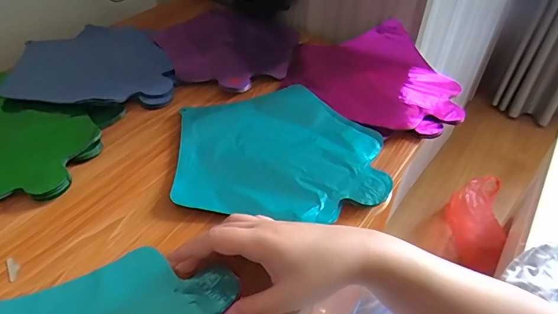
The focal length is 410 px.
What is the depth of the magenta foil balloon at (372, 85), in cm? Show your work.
Edge pixels: (298, 46), (463, 120)
Real size: about 25.9 cm
Apparent size = sqrt((463 - 298)^2 + (120 - 46)^2) = 181 px
Depth = focal length * real size / apparent size = 410 * 25.9 / 181 = 58.7 cm
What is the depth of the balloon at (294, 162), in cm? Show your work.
Edge pixels: (177, 157), (392, 179)
Real size: about 25.4 cm
Apparent size = sqrt((392 - 177)^2 + (179 - 157)^2) = 216 px
Depth = focal length * real size / apparent size = 410 * 25.4 / 216 = 48.2 cm
